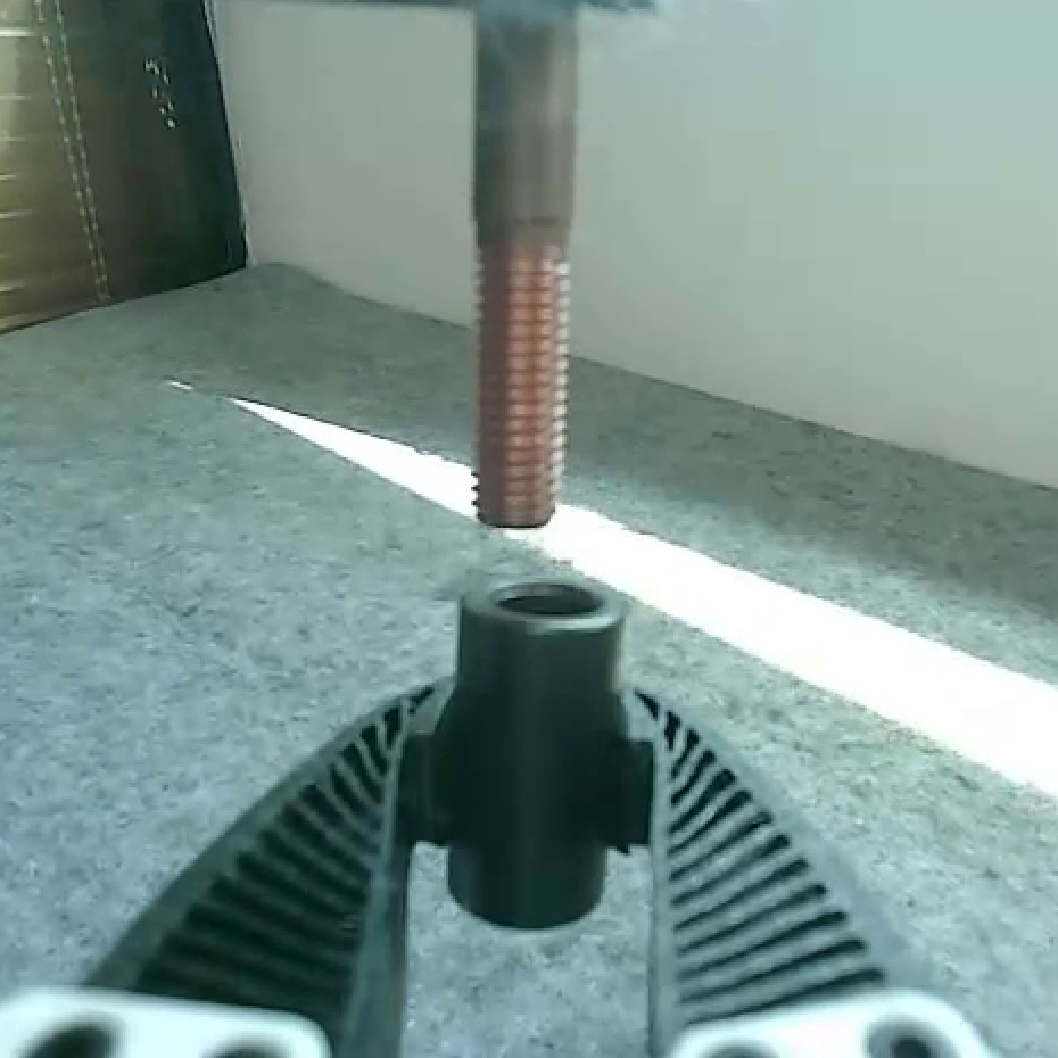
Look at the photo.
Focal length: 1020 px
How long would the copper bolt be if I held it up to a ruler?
0.045 m.

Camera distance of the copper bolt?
0.089 m.

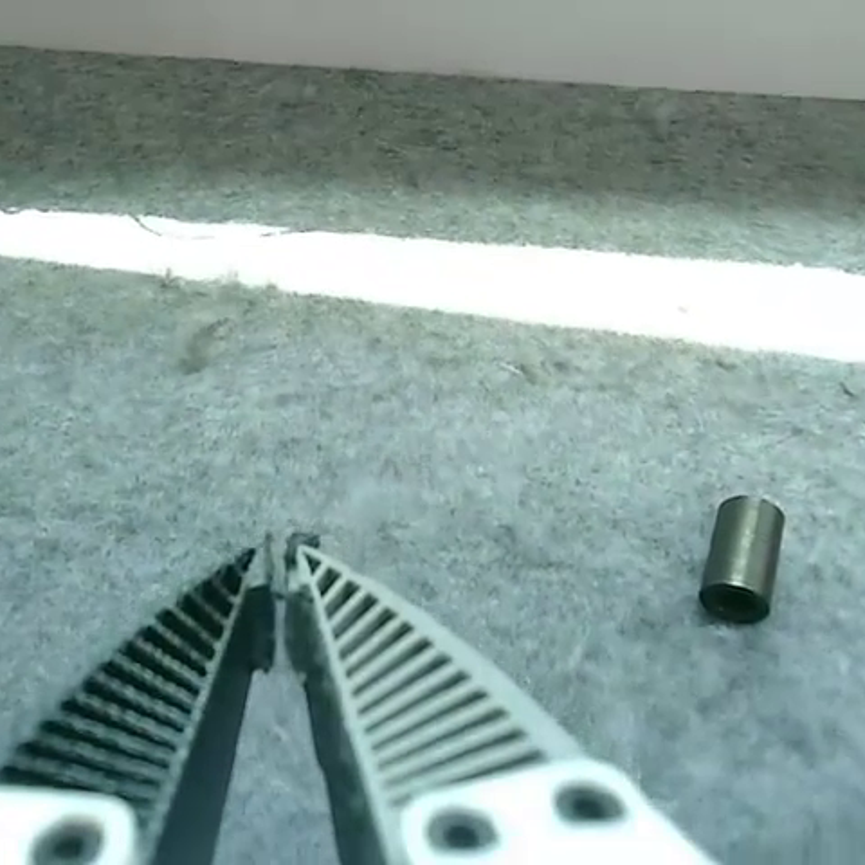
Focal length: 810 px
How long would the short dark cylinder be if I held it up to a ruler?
0.037 m.

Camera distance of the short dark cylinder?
0.221 m.

